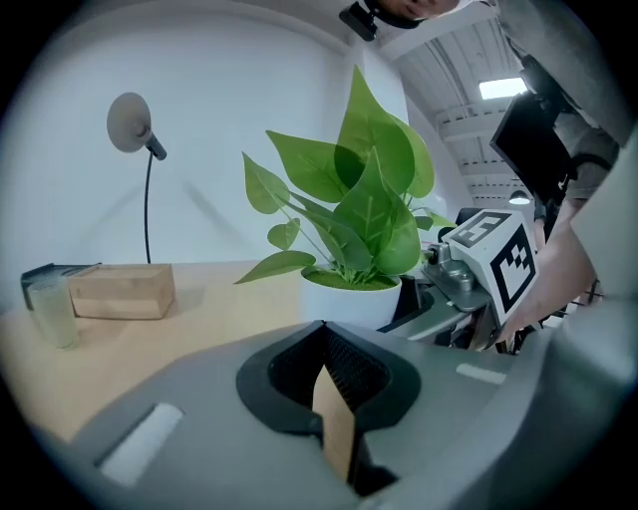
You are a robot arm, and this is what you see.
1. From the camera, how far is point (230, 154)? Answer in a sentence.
In this image, the depth of point (230, 154) is roughly 57.2 centimetres.
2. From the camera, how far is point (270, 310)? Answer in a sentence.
In this image, the depth of point (270, 310) is roughly 28.2 centimetres.
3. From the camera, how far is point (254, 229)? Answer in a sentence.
In this image, the depth of point (254, 229) is roughly 69.6 centimetres.
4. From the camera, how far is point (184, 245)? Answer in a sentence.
In this image, the depth of point (184, 245) is roughly 53.3 centimetres.
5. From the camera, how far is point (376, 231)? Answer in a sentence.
In this image, the depth of point (376, 231) is roughly 13.0 centimetres.
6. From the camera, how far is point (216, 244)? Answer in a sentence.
In this image, the depth of point (216, 244) is roughly 61.1 centimetres.
